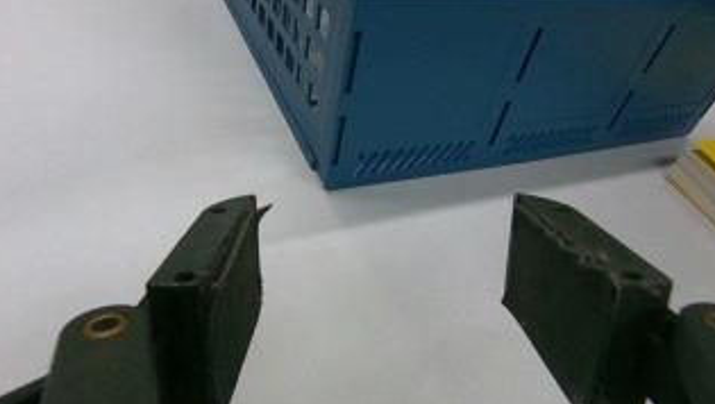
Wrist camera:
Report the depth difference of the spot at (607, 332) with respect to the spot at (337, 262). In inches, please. approximately -4.8 inches
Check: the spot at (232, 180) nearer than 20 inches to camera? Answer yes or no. yes
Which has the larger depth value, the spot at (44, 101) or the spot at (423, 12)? the spot at (44, 101)
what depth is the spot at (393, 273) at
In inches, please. approximately 7.7 inches
